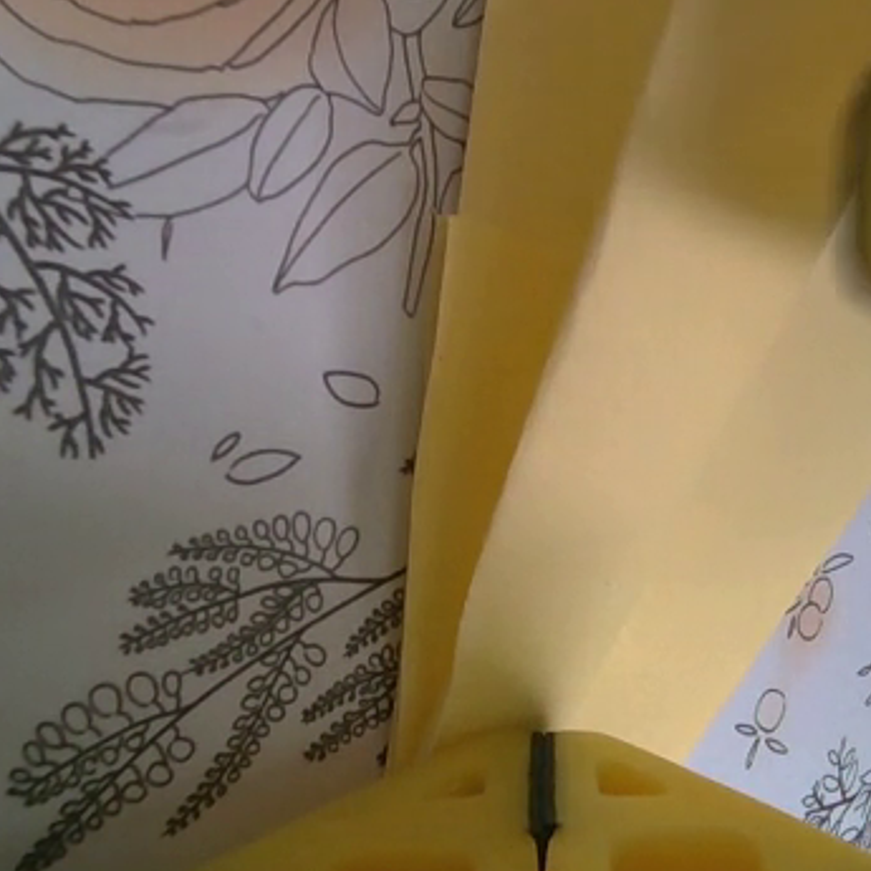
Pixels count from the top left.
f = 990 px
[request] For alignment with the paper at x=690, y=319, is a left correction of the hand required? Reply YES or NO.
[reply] NO.
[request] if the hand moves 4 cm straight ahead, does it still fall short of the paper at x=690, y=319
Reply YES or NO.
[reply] NO.
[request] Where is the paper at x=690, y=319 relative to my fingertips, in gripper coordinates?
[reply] 1.4 cm right; 4.0 cm up; 1.8 cm forward.
